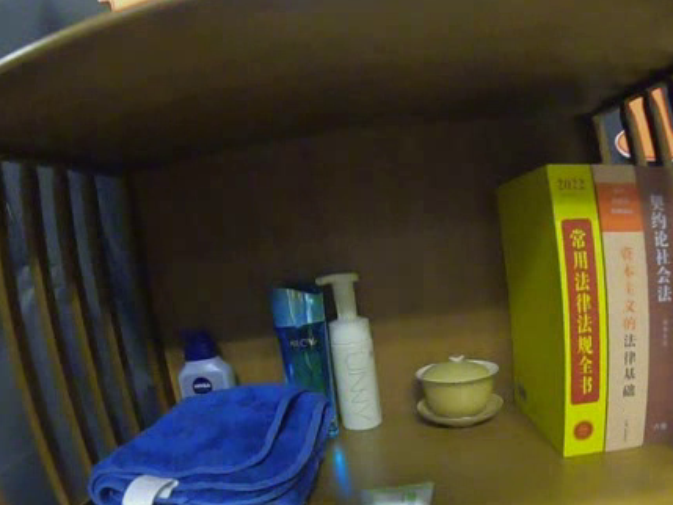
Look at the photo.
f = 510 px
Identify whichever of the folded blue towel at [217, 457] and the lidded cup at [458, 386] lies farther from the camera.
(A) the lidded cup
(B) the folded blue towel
A
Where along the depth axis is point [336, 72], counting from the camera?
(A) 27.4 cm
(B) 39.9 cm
B
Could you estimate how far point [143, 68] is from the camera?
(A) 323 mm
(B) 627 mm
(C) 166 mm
A
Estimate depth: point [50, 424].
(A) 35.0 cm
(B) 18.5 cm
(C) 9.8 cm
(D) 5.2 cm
A
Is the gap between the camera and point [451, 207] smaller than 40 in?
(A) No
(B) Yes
B
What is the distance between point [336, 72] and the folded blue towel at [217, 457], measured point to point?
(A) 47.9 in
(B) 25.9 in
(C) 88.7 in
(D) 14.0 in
D
